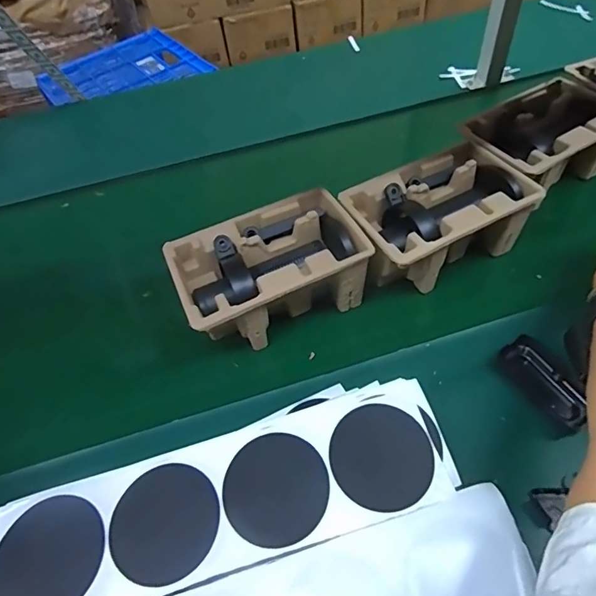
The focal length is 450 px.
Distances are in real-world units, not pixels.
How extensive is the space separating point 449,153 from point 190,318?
42.3cm

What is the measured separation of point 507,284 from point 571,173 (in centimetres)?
28.0

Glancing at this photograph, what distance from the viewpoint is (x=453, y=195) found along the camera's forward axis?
0.612 meters

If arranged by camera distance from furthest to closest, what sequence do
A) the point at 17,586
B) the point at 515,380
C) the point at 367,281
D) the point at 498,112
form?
the point at 498,112 → the point at 367,281 → the point at 515,380 → the point at 17,586

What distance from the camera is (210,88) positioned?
1137 mm

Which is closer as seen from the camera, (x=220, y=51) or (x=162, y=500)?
(x=162, y=500)

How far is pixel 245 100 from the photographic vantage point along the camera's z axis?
1216 millimetres

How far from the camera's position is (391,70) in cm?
126.9

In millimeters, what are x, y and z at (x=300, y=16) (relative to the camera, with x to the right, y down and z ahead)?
(10, -1067, 1677)

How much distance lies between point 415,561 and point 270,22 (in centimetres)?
179.7

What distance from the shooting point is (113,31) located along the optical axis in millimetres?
1661

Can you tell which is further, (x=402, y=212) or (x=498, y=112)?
(x=498, y=112)

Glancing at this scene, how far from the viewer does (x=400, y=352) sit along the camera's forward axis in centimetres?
54.6

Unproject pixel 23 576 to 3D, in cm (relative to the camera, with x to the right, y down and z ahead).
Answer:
(-23.2, 23.5, 39.0)

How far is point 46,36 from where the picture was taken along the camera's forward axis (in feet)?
5.102

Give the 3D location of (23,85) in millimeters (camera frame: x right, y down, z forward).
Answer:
(-992, -768, 1624)

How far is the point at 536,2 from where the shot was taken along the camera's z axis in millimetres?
1116

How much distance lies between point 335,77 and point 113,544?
1.226 meters

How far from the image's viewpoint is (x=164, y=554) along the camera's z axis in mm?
391

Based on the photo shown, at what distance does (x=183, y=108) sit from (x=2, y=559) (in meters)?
1.054

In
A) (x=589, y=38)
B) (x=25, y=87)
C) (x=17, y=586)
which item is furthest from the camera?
(x=25, y=87)

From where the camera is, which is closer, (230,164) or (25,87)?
(230,164)

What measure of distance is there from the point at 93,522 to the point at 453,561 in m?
0.313
